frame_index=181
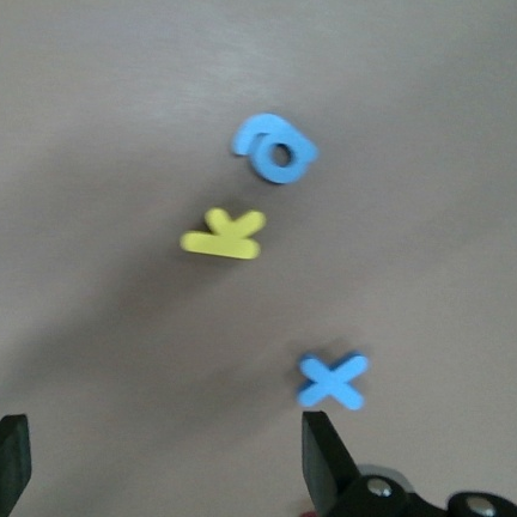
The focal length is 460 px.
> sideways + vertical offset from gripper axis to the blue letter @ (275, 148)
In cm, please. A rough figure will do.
5 centimeters right, then 10 centimeters up
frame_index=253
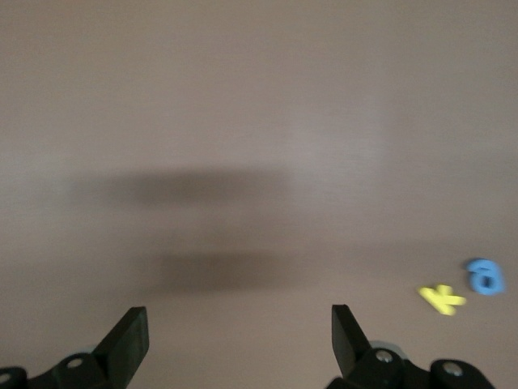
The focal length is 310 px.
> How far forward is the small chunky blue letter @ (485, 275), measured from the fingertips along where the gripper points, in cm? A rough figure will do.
11 centimeters
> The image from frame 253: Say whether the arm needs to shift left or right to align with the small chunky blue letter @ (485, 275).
Right
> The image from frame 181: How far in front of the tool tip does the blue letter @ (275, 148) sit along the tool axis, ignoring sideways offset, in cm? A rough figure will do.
5 centimeters
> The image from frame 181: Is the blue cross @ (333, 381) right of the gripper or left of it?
Right
